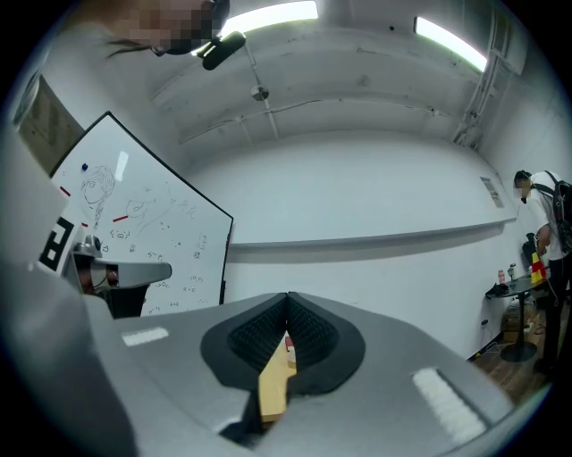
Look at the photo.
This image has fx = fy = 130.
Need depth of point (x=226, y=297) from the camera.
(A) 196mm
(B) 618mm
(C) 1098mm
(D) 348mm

C

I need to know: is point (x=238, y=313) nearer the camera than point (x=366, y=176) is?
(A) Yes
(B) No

A

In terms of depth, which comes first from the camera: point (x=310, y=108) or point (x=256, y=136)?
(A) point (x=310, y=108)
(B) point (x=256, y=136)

A

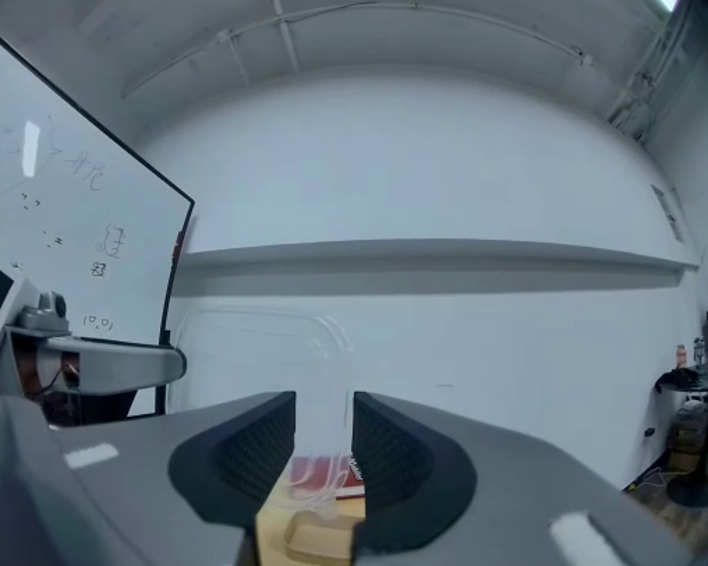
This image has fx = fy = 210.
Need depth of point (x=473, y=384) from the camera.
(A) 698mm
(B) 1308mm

A

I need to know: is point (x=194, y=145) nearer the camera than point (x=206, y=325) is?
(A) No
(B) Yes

A

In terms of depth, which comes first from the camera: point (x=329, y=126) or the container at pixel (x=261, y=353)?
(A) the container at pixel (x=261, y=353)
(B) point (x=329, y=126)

A

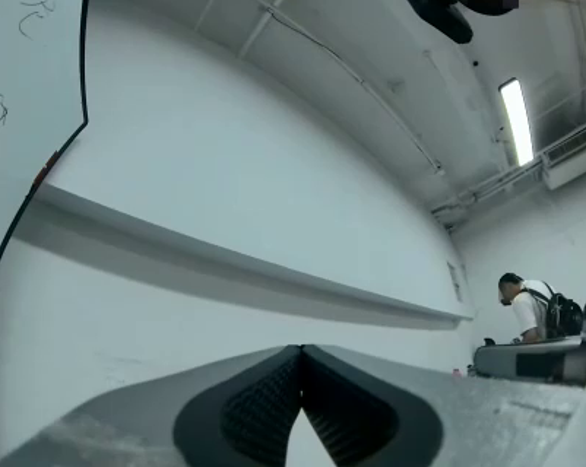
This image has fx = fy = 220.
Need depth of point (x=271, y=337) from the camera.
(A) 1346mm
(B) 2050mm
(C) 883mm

C

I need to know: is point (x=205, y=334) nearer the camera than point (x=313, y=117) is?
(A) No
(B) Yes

B

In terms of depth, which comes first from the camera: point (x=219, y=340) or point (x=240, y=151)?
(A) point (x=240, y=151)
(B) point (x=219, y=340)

B

